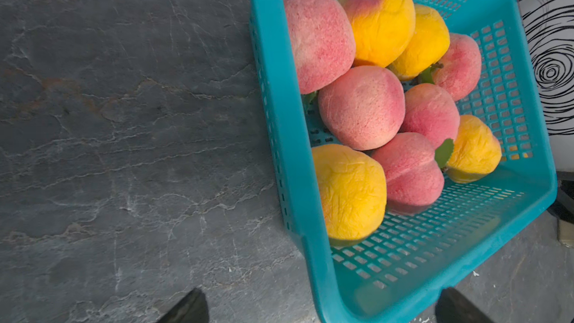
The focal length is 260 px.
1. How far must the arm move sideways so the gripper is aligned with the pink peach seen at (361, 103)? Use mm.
32mm right
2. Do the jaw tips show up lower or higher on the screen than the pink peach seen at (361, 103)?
lower
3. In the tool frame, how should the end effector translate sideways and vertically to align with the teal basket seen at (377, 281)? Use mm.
34mm right / 52mm down
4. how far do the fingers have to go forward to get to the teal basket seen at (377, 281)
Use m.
0.048m
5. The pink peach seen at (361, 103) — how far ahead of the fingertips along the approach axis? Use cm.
14.2cm
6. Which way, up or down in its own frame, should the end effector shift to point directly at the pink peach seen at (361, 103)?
up
